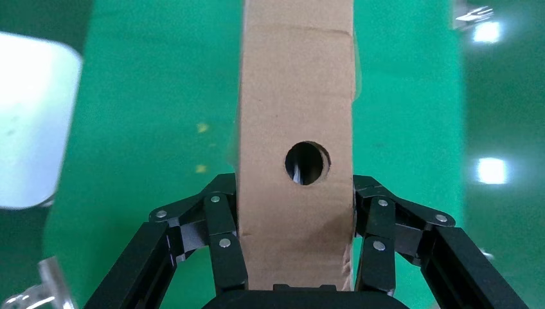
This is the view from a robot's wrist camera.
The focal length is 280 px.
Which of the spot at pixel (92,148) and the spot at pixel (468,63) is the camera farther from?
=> the spot at pixel (468,63)
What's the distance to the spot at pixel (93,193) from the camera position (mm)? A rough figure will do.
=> 389 mm
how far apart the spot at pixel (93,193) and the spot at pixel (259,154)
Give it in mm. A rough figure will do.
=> 372 mm
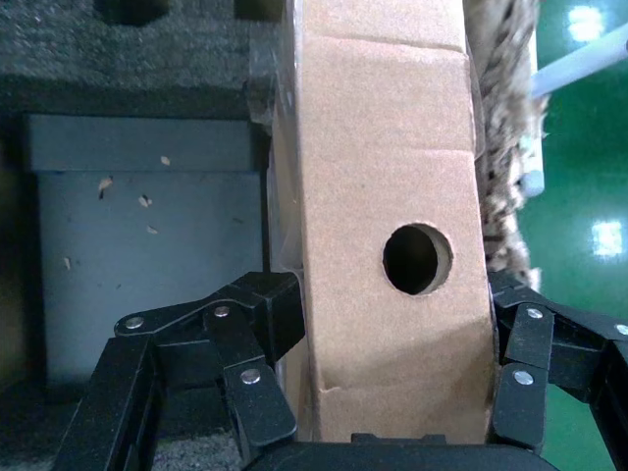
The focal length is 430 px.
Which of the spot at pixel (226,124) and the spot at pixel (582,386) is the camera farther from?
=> the spot at pixel (226,124)
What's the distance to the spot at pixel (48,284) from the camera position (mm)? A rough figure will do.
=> 338 mm
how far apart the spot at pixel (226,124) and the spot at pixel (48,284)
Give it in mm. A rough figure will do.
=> 180 mm
